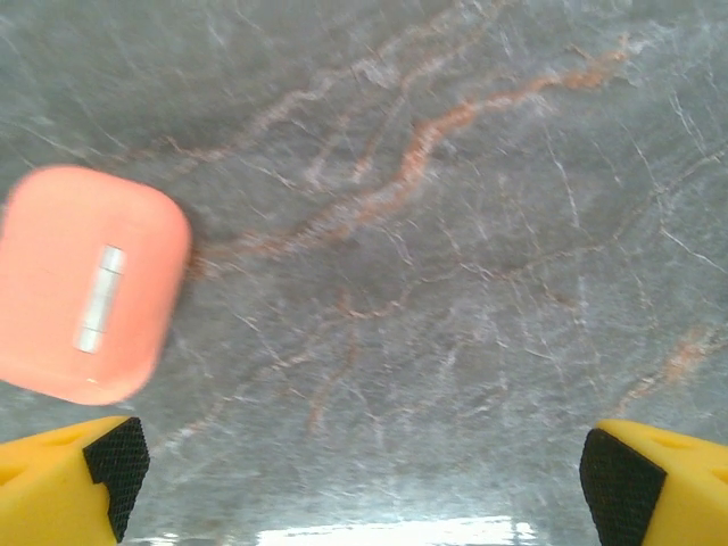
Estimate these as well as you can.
1. how far away is point (147,48) from the camera in this shot
I need it in m. Round it.
0.13
2. Find the depth of point (672,121). I need it in m. Round it.
0.14
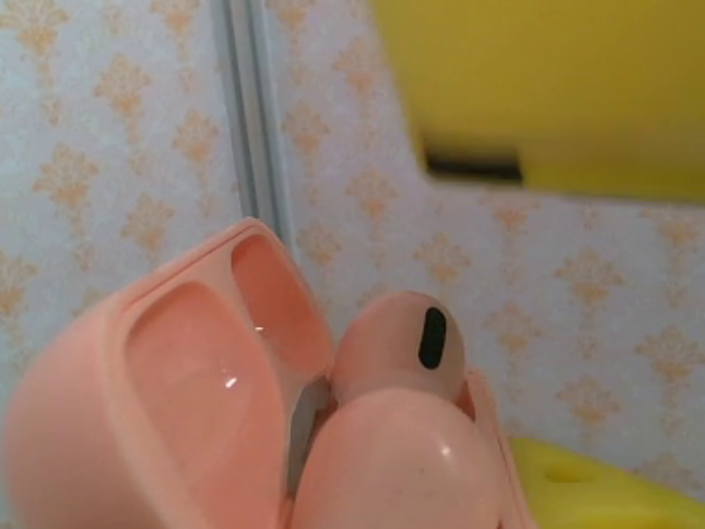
3. how far away is point (646,452) from the camera in this shot
I need it in m. Round it.
0.65
4. Find the depth of point (308,333). I need it in m. Round it.
0.09
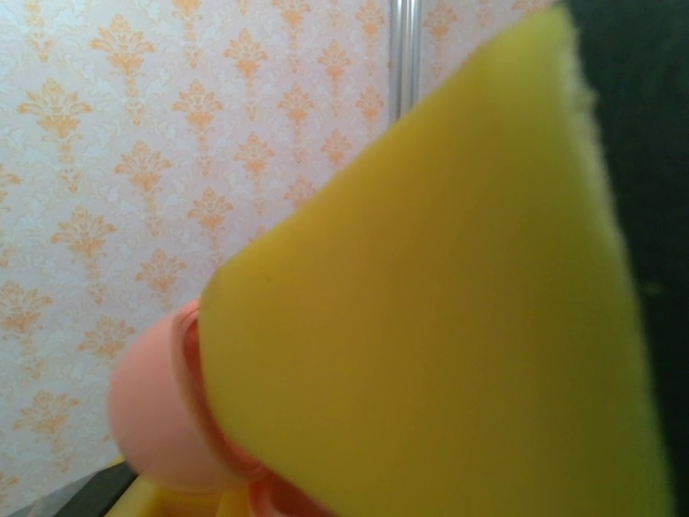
5. how far away is point (150,94) from the camera in this shot
I need it in m. Round it.
0.45
6. Find the depth of point (312,24). I need it in m. Round it.
0.57
